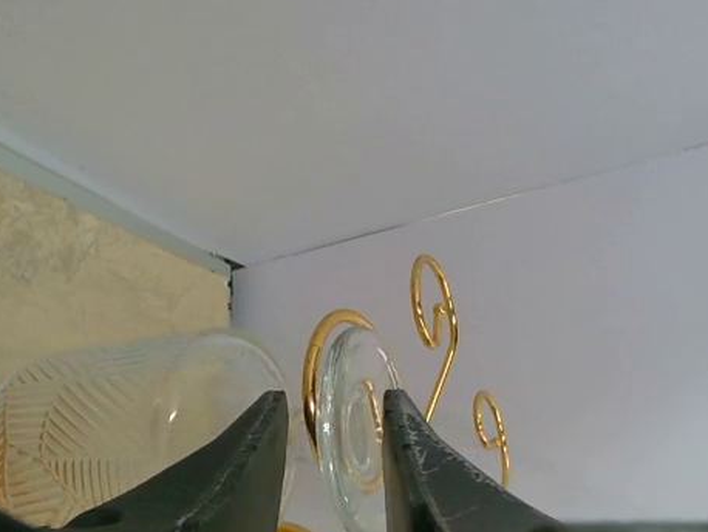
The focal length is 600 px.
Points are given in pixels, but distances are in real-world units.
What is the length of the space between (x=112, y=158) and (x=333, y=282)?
11.24 inches

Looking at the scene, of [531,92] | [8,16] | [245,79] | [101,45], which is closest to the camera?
[8,16]

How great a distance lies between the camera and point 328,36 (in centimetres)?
42.5

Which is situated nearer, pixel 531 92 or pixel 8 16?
pixel 8 16

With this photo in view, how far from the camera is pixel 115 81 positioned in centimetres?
44.8

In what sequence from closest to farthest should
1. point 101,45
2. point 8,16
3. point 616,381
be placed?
point 8,16, point 101,45, point 616,381

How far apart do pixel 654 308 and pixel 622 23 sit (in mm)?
271

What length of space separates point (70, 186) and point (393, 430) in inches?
20.23

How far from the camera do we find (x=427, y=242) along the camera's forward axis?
0.69m

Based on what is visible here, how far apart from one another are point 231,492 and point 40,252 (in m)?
0.47

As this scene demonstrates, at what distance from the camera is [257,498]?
96 mm

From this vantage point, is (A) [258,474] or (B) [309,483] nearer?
(A) [258,474]

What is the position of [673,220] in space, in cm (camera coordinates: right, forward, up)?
(31.7, 59.0, 4.5)

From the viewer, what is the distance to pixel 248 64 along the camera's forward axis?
1.458 ft

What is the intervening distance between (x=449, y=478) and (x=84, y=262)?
510 mm

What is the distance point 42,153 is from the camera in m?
0.52

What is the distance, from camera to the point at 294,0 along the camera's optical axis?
0.39 m

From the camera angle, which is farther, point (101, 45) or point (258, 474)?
point (101, 45)

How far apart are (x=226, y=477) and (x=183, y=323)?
568 millimetres

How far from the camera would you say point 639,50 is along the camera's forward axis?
46.2cm

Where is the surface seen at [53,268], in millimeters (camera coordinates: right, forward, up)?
(-247, 498, -2)

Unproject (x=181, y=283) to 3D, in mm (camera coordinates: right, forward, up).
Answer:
(-184, 646, -20)

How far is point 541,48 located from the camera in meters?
0.45
